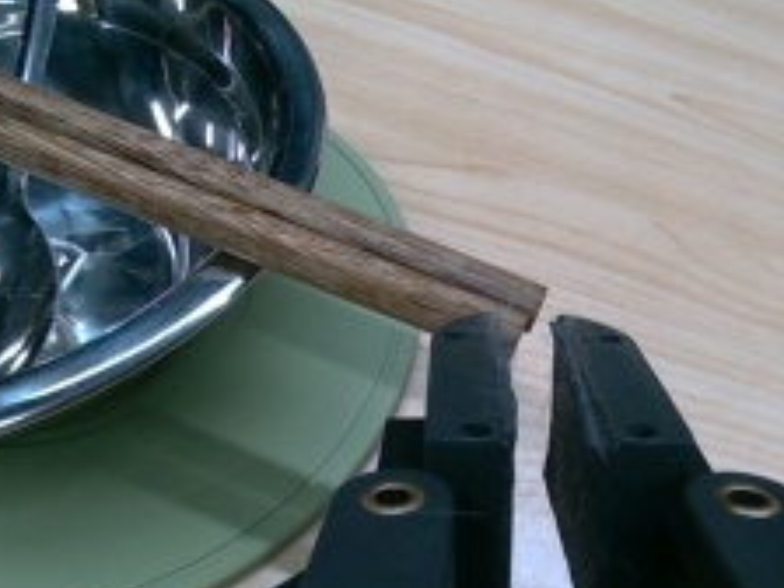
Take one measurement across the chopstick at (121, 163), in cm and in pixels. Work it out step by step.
Real size ≈ 1.0 cm
Edge pixels: (108, 199), (136, 127)
Size in the image = sqrt((136 - 108)^2 + (199 - 127)^2) = 77 px
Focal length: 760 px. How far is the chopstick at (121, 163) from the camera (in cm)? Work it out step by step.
Distance = focal length * real size / size in the image = 760 * 1.0 / 77 = 9.9 cm
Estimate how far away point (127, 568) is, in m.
0.133
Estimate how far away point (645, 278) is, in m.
0.197
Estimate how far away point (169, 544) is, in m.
0.136
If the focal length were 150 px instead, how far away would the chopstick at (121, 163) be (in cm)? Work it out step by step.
Distance = focal length * real size / size in the image = 150 * 1.0 / 77 = 1.9 cm
